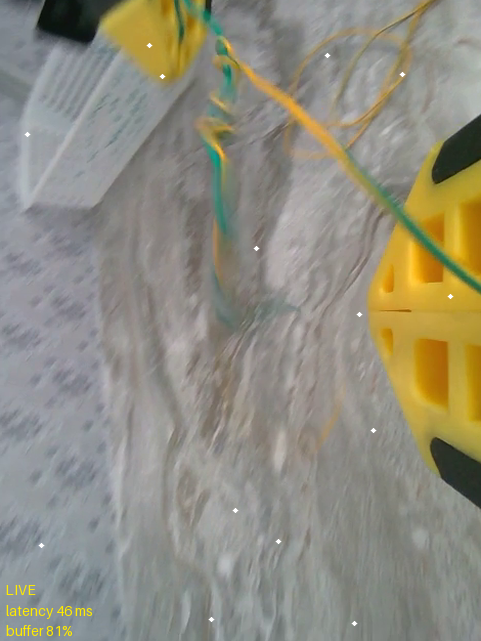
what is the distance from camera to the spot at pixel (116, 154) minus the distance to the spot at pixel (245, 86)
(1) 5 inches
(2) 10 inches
1
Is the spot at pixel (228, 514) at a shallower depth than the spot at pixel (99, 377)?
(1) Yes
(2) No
1
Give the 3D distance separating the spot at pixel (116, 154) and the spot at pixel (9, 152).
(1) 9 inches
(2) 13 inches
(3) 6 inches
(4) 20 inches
1
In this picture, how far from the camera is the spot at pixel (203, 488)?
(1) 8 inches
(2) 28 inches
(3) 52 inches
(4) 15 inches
4
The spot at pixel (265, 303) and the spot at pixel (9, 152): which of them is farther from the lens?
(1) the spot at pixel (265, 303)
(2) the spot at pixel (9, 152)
2
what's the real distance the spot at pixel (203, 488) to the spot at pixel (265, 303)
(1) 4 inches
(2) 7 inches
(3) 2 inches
2
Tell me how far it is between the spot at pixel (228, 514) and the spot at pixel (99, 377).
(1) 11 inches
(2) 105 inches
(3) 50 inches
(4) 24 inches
1
